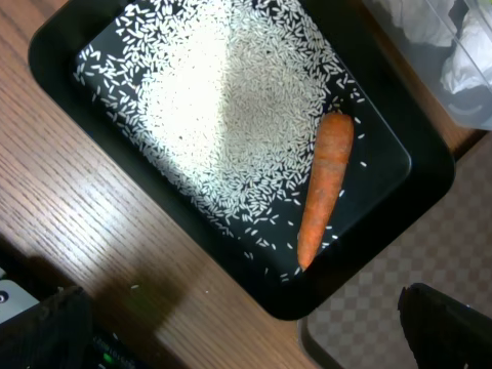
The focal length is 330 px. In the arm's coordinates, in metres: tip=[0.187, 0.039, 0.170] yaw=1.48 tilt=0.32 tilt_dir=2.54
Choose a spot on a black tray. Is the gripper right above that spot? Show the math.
Black tray: at (390, 195)
Spot straight below the gripper: (207, 186)
Error right in the image ≈ 0.161 m
Error up in the image ≈ -0.009 m
Image right, in the arm's axes = (cos(yaw), sin(yaw)) = (cos(1.48), sin(1.48)) = (0.091, 0.996)
Image up, in the arm's axes = (-sin(yaw), cos(yaw)) = (-0.996, 0.091)
Move = error right × image right + error up × image up = 0.161 × (0.091, 0.996) + (-0.009) × (-0.996, 0.091) = (0.024, 0.160) m
New position = tip + move = (0.187, 0.039) + (0.024, 0.160) = (0.211, 0.199) m
Length of the move = √(0.024² + 0.160²) = 0.162 m
Lined up (within 0.02 m)? 0.162 ≥ 0.02, so no
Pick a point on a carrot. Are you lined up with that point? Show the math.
Carrot: at (335, 136)
Spot straight below the gripper: (207, 186)
Error right in the image ≈ 0.095 m
Error up in the image ≈ 0.042 m
Image right, in the arm's axes = (cos(yaw), sin(yaw)) = (cos(1.48), sin(1.48)) = (0.091, 0.996)
Image up, in the arm's axes = (-sin(yaw), cos(yaw)) = (-0.996, 0.091)
Move = error right × image right + error up × image up = 0.095 × (0.091, 0.996) + 0.042 × (-0.996, 0.091) = (-0.033, 0.098) m
New position = tip + move = (0.187, 0.039) + (-0.033, 0.098) = (0.154, 0.137) m
Length of the move = √((-0.033)² + 0.098²) = 0.103 m
Lined up (within 0.02 m)? 0.103 ≥ 0.02, so no
